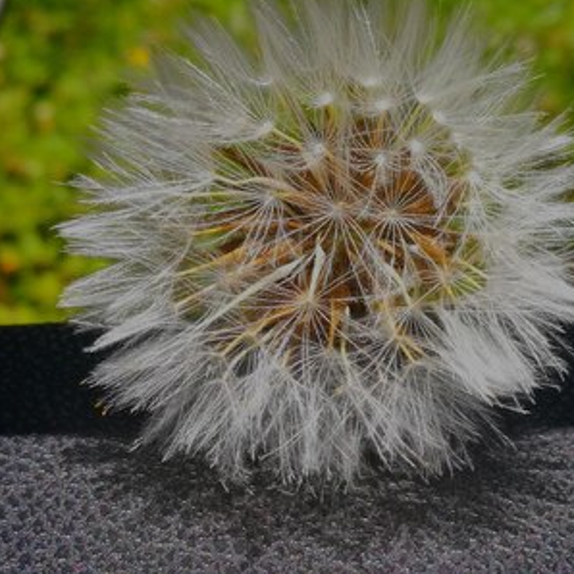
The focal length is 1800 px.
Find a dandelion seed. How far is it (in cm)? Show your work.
Pixel: (330, 241)
Edge pixels: (95, 345), (573, 145)
Apparent size = √((573 − 95)² + (345 − 145)²) = 518 px
Physical size ≈ 4.5 cm
Distance from the camera = focal length × physical size / apparent size = 1800 × 4.5 / 518 = 15.6 cm
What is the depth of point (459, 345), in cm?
15.3
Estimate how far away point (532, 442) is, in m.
0.166
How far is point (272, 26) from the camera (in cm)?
16.2
